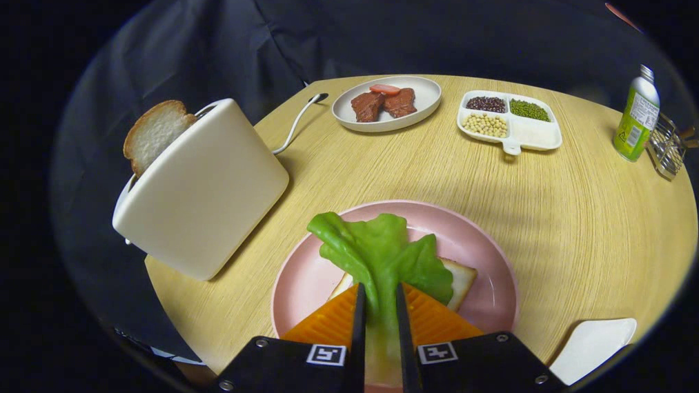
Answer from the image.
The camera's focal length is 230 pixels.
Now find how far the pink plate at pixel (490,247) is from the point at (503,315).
~6.3 centimetres.
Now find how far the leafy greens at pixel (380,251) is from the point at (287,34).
~99.7 centimetres.
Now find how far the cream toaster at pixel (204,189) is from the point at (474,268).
~27.1 centimetres.
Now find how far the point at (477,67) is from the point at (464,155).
~40.7 centimetres.
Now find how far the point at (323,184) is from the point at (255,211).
~10.1 centimetres.
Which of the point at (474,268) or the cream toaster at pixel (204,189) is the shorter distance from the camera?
The point at (474,268).
